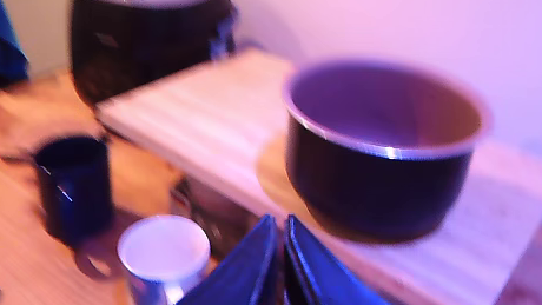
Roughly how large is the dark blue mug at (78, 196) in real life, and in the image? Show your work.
Physical span ~ 12.3 cm
Edge pixels: (67, 137), (86, 238)
Span in pixels = sqrt((86 - 67)**2 + (238 - 137)**2) = 103 px
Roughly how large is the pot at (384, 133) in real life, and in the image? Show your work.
Physical span ~ 15.4 cm
Edge pixels: (288, 109), (463, 182)
Span in pixels = sqrt((463 - 288)**2 + (182 - 109)**2) = 190 px
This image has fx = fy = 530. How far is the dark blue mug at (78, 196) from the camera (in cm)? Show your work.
Depth = focal length * physical span / span in pixels = 530 * 12.3 / 103 = 63.3 cm
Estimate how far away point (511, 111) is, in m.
0.696
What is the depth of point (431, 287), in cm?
41.3
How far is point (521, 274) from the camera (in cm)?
61.8
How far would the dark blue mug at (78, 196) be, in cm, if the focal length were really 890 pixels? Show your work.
Depth = focal length * physical span / span in pixels = 890 * 12.3 / 103 = 106.3 cm
